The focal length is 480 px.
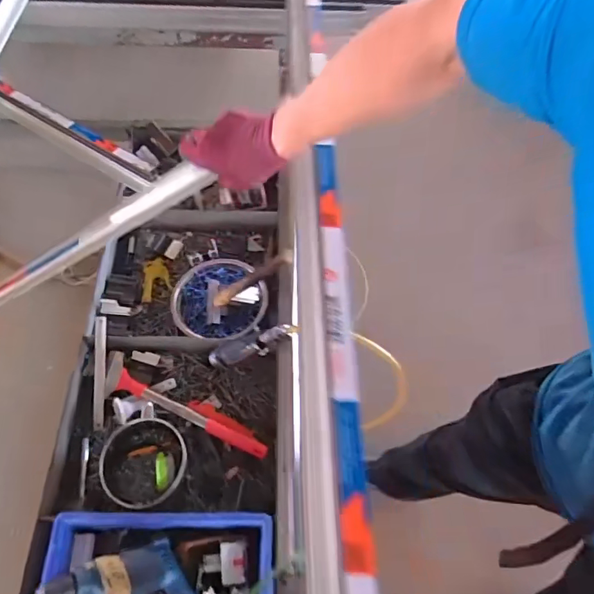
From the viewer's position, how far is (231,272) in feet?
3.52

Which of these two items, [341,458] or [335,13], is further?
[335,13]

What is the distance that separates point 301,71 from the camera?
1245 mm

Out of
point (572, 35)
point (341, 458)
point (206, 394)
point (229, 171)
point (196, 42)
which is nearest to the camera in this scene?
point (572, 35)

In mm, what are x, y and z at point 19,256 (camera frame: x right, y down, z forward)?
(-1009, -149, 1684)

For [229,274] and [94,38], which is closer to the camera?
[229,274]

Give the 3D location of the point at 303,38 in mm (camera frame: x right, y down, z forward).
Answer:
(14, -623, 1150)

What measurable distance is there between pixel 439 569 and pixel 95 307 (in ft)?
3.53

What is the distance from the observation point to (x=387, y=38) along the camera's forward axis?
18.66 inches

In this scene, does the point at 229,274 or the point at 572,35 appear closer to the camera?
the point at 572,35

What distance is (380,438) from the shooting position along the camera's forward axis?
1.39 metres

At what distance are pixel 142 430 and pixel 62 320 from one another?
2.602 ft

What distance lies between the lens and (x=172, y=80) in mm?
1396

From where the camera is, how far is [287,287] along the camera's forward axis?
1046mm

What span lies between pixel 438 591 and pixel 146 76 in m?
1.60

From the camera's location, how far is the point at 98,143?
1140 millimetres

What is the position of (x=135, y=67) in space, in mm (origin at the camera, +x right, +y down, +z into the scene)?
(-459, -650, 1323)

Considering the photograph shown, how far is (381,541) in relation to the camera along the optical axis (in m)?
1.30

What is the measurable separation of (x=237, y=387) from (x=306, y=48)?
0.84 meters

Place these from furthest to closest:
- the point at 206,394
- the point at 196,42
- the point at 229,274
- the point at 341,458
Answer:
the point at 196,42 > the point at 229,274 > the point at 206,394 > the point at 341,458

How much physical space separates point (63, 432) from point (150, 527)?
246 mm

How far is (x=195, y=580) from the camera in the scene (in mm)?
744

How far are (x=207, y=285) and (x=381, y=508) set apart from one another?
2.622 feet
